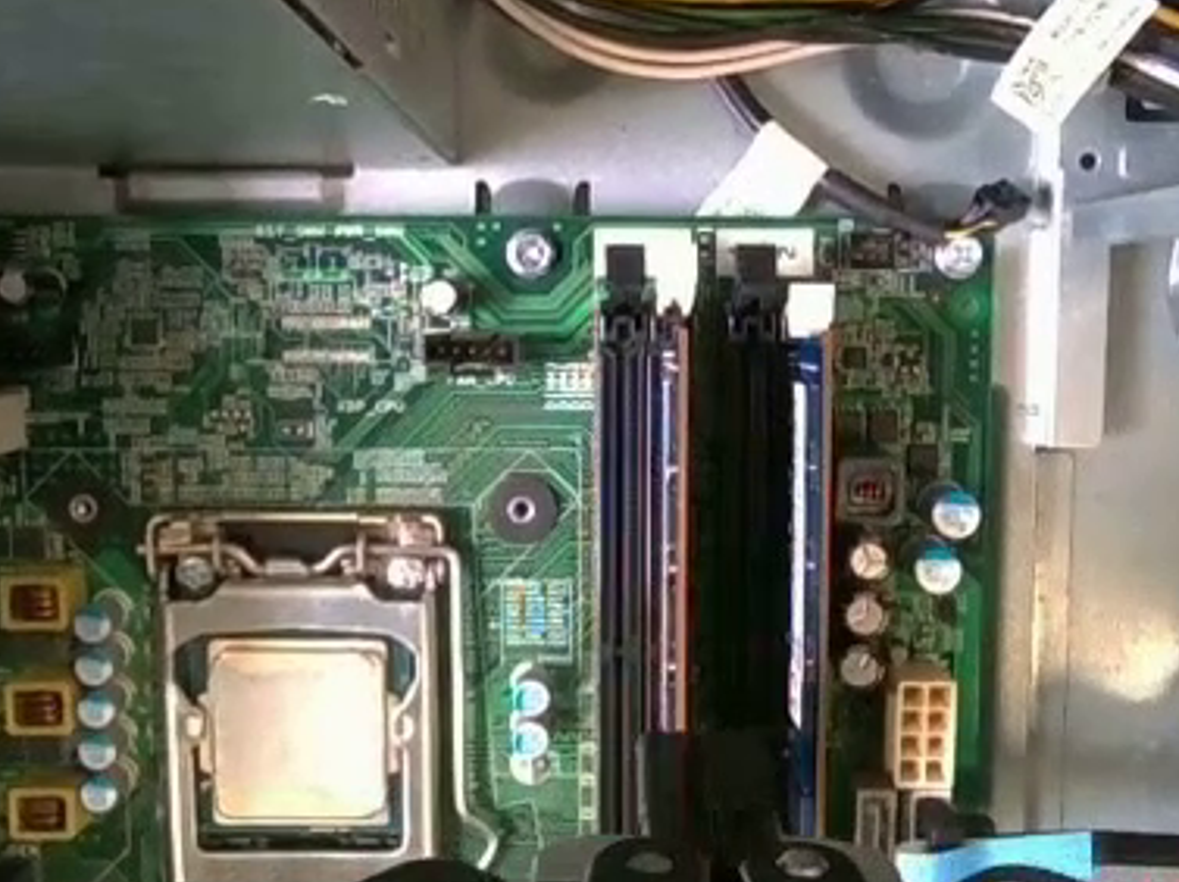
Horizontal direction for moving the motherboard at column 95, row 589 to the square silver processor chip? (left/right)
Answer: right
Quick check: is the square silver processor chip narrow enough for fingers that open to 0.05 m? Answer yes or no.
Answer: yes
